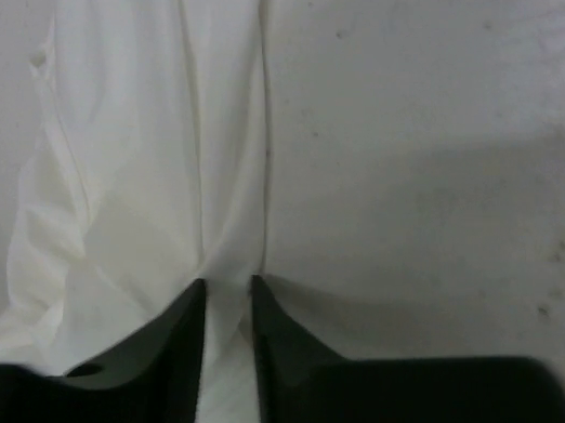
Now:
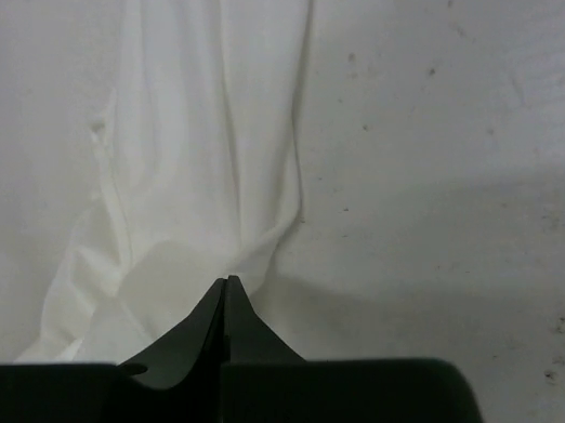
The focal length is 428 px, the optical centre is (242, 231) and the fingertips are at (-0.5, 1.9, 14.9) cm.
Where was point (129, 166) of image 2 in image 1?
[72, 100]
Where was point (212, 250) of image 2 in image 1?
[173, 201]
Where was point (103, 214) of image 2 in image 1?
[50, 159]
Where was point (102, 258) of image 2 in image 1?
[56, 212]
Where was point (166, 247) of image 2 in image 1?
[123, 194]
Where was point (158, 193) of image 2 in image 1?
[104, 129]
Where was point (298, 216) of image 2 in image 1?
[262, 148]
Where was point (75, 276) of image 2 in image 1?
[33, 237]
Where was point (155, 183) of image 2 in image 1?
[100, 118]
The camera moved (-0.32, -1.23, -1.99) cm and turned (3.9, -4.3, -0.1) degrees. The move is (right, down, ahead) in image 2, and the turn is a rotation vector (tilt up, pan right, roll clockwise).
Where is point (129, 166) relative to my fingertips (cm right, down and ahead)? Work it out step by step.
Same point in image 1: (72, 100)
Lens distortion: small
Without the rotation = (72, 100) rotated by (-3.9, 4.3, 0.1) degrees = (111, 134)
Shift in y = 134 - 166 = -32 px
Pixels from centre = 134 - 231 = -97 px
Depth = (focal length * move down - pixels from centre * move ahead) / shift = (428 * (-1.23) - (-97) * (-1.99)) / (-32) = (-526.44 - 193.03) / (-32) = -719.47 / (-32) = 22.5 cm
Right of the camera = (x - centre x) * depth / focal length = (129 - 242) * 22.5 / 428 = -5.9 cm
Down from the camera = (y - centre y) * depth / focal length = (166 - 231) * 22.5 / 428 = -3.4 cm
From the fingertips = (right, down, depth) - fingertips = (-5.9, -3.4, 22.5) - (-0.5, 1.9, 14.9) = (-5.4, -5.3, 7.6) cm
Would closing now pinch that exact spot? no
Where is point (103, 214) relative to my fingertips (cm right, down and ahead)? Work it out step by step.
Same point in image 1: (50, 159)
Lens distortion: small
Without the rotation = (50, 159) rotated by (-3.9, 4.3, 0.1) degrees = (89, 190)
Shift in y = 190 - 214 = -24 px
Pixels from centre = 190 - 231 = -41 px
Depth = (focal length * move down - pixels from centre * move ahead) / shift = (428 * (-1.23) - (-41) * (-1.99)) / (-24) = (-526.44 - 81.59) / (-24) = -608.03 / (-24) = 25.3 cm
Right of the camera = (x - centre x) * depth / focal length = (103 - 242) * 25.3 / 428 = -8.2 cm
Down from the camera = (y - centre y) * depth / focal length = (214 - 231) * 25.3 / 428 = -1.0 cm
From the fingertips = (right, down, depth) - fingertips = (-8.2, -1.0, 25.3) - (-0.5, 1.9, 14.9) = (-7.7, -2.9, 10.4) cm
Would closing now pinch that exact spot? no
